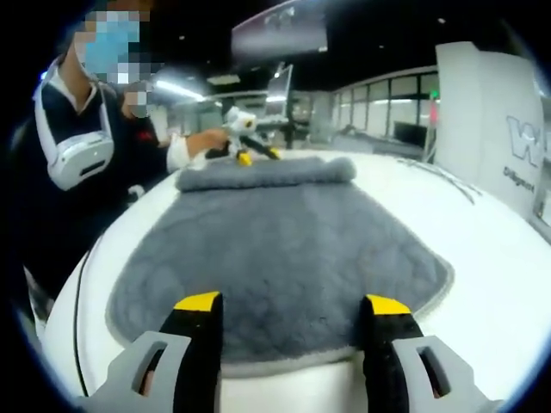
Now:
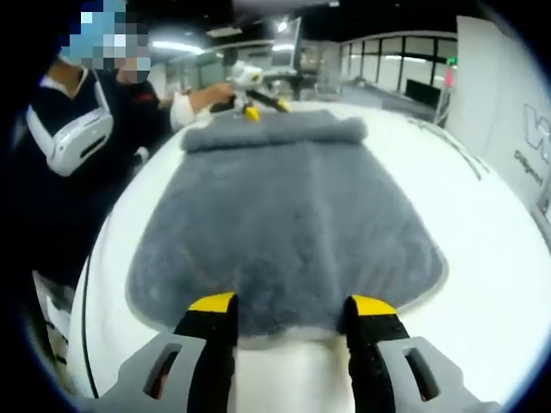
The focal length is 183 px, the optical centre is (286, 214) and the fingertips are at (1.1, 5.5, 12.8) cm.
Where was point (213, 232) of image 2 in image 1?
[204, 262]
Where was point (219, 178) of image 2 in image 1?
[211, 216]
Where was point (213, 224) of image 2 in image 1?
[205, 256]
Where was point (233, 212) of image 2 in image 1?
[225, 245]
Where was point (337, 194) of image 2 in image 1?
[329, 227]
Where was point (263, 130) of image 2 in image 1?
[256, 173]
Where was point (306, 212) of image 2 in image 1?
[301, 245]
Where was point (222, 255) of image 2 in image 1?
[212, 282]
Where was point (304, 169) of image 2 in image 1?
[296, 206]
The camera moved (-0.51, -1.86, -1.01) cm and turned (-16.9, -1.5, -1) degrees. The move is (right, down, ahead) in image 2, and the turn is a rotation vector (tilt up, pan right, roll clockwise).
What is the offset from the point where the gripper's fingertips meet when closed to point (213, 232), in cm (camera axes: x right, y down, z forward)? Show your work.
In image 1: (204, 262)
Lens distortion: too large to triangulate
Depth: about 15.7 cm
Right of the camera: about -6.7 cm
Down from the camera: about 1.7 cm
Offset = (right, down, depth) - fingertips = (-6.7, 1.7, 15.7) - (1.1, 5.5, 12.8) = (-7.8, -3.8, 2.9) cm
Between the fingers? no
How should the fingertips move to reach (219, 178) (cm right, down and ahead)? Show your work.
In image 1: (211, 216)
Lens distortion: too large to triangulate
Depth: about 22.0 cm
Right of the camera: about -8.6 cm
Down from the camera: about -4.6 cm
Offset = (right, down, depth) - fingertips = (-8.6, -4.6, 22.0) - (1.1, 5.5, 12.8) = (-9.7, -10.1, 9.2) cm
Between the fingers? no
